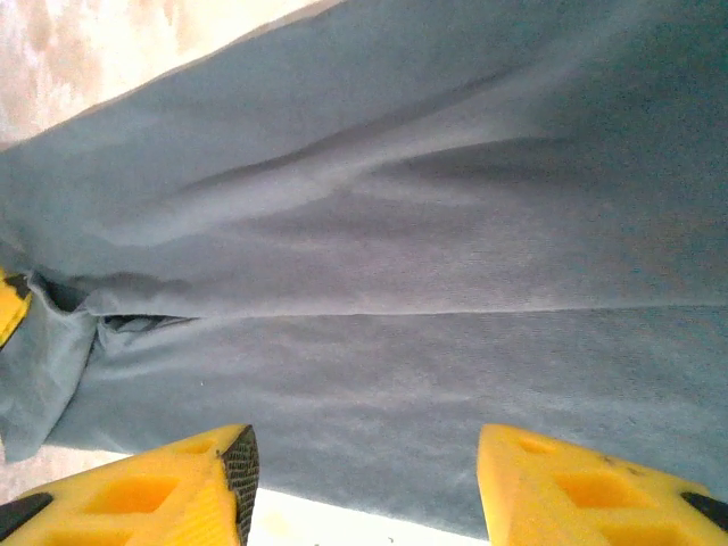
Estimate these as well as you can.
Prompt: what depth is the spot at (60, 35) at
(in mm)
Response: 317 mm

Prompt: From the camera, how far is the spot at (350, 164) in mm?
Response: 195 mm

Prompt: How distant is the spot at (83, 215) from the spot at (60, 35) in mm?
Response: 128 mm

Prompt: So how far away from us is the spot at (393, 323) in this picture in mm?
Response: 194 mm

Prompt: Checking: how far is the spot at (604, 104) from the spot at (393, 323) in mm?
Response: 112 mm

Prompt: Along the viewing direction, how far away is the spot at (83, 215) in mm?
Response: 330 mm

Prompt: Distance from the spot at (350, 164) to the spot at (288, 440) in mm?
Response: 147 mm

